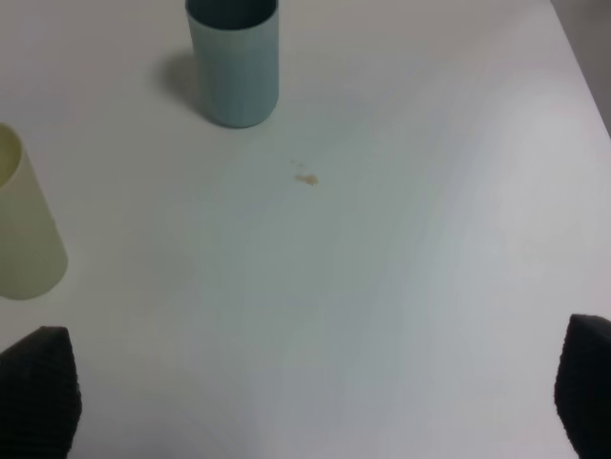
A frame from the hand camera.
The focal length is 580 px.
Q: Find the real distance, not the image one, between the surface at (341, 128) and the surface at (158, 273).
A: around 0.203 m
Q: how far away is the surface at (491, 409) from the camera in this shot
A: around 0.356 m
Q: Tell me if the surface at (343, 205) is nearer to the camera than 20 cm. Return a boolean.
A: false
